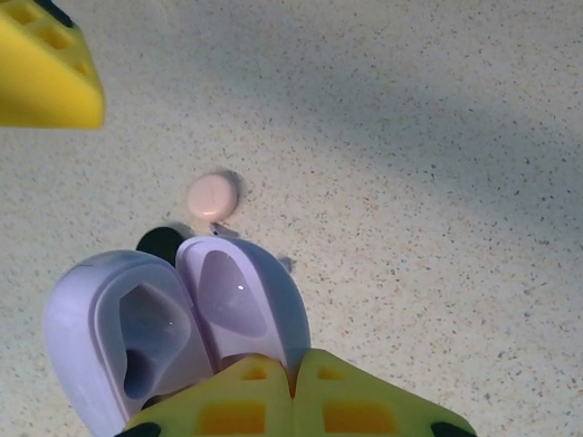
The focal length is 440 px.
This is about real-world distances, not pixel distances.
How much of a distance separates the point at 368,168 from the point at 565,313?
195mm

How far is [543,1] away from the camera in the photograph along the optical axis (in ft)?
1.452

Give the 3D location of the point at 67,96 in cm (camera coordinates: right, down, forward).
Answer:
(-7.9, -4.3, 15.2)

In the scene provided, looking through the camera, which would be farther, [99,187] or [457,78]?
[99,187]

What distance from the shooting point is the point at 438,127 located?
1.340 feet

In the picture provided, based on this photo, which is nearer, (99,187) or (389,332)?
(389,332)

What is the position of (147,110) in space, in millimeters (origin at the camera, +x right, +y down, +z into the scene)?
(-165, -124, 498)

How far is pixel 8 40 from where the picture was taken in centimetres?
14.6

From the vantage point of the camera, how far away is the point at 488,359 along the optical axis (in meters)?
0.321

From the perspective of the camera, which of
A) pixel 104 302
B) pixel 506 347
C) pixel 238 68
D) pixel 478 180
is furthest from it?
pixel 238 68

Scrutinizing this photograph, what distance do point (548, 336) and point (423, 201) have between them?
0.139 metres

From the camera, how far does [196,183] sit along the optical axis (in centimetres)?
41.8

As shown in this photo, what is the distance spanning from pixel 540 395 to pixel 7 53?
362mm

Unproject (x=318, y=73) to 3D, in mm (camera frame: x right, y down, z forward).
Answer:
(29, -155, 466)

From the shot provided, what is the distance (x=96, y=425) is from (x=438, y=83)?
1.398ft

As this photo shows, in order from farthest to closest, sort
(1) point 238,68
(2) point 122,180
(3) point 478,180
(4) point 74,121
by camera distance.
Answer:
1. (1) point 238,68
2. (2) point 122,180
3. (3) point 478,180
4. (4) point 74,121

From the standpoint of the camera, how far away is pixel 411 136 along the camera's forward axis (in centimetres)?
41.1

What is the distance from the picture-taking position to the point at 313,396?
71mm

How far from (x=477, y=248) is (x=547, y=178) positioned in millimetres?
88

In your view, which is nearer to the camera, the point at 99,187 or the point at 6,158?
the point at 99,187

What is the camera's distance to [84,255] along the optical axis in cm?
43.3

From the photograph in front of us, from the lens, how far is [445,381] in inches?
12.63

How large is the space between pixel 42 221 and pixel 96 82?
1.215 ft
